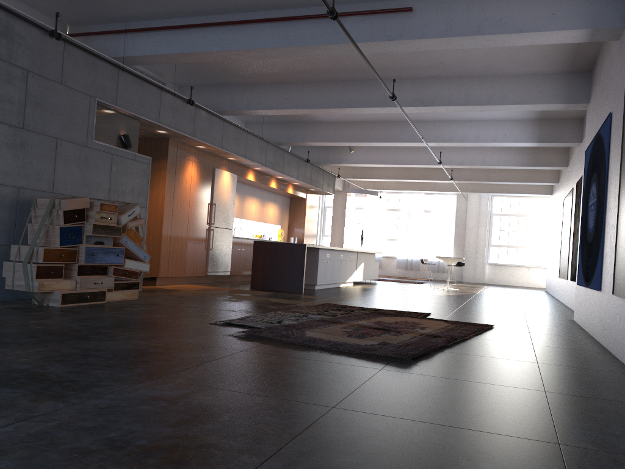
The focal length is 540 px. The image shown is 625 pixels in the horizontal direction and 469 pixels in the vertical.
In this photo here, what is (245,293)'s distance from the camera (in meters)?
9.56

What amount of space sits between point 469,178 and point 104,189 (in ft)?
41.3

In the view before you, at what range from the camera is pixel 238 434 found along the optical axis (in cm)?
232

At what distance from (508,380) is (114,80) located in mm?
6800

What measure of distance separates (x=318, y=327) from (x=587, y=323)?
12.8 feet

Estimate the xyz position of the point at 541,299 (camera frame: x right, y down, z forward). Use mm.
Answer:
(5328, 1374, 13963)

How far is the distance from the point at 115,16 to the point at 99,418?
700cm

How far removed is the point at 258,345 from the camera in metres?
4.48

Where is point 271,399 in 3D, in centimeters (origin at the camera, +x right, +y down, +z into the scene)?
(-34, 82, 291)

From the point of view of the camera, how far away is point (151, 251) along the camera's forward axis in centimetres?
990

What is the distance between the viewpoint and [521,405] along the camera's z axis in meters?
3.13

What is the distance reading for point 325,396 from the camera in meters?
3.04

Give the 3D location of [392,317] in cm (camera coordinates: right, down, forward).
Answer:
(74, 93, 700)

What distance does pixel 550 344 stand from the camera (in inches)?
226

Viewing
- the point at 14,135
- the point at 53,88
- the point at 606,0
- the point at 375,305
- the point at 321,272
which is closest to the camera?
the point at 606,0

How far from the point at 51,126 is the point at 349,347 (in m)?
4.92

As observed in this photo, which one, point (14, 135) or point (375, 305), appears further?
point (375, 305)

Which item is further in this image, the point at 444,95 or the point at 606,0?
the point at 444,95

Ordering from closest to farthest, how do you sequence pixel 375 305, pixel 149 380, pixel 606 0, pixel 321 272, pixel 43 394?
pixel 43 394 → pixel 149 380 → pixel 606 0 → pixel 375 305 → pixel 321 272

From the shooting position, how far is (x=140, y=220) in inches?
288

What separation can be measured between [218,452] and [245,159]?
10013mm

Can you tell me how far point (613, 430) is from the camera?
276 cm

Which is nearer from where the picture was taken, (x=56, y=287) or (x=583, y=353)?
(x=583, y=353)
